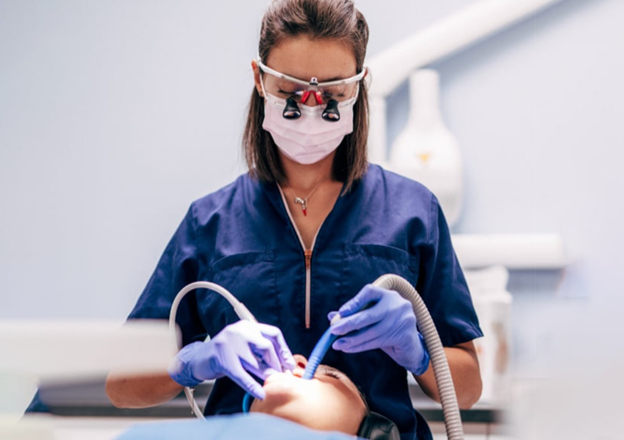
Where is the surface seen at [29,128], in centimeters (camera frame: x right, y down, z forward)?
(-96, -31, 236)

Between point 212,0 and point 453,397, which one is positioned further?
point 212,0

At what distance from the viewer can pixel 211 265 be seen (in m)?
1.41

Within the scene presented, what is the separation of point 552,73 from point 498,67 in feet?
0.54

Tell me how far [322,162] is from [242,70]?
94 cm

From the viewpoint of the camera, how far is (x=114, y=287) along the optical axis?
2.26 meters

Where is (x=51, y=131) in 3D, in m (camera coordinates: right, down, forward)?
(-0.88, -0.30, 2.34)

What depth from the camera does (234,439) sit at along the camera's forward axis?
2.43 feet

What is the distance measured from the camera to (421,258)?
1400 millimetres

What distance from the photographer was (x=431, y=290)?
1.40 metres

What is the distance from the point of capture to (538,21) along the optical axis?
7.16 feet

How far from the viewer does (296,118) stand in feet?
4.38

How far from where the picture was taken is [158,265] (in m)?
1.48

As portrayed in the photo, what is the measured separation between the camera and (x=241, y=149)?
5.08 ft

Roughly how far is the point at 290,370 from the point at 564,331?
47cm

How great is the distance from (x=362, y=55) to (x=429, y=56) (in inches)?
32.9

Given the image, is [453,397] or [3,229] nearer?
[453,397]

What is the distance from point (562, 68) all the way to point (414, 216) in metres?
1.05

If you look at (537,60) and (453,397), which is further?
(537,60)

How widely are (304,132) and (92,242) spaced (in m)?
1.20

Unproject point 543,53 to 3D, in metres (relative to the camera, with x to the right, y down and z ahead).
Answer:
(0.72, -0.52, 2.17)
